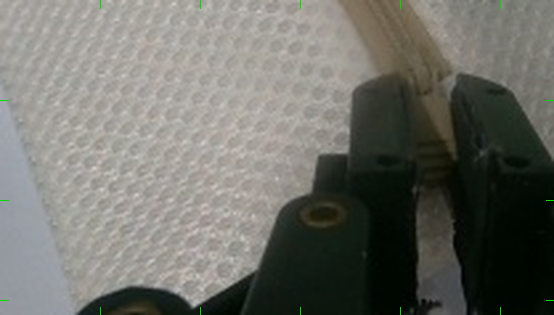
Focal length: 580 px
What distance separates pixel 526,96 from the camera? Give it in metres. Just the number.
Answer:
0.098
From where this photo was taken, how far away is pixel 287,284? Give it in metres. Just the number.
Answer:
0.061
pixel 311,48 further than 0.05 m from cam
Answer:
yes
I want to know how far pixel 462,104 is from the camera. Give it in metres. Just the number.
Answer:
0.086
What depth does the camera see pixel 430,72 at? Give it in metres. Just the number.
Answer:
0.097
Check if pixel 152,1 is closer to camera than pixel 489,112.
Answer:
no
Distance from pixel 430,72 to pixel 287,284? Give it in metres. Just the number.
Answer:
0.052
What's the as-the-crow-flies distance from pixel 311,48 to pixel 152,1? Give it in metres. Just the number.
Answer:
0.039
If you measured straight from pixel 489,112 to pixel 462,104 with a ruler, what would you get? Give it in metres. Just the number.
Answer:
0.006
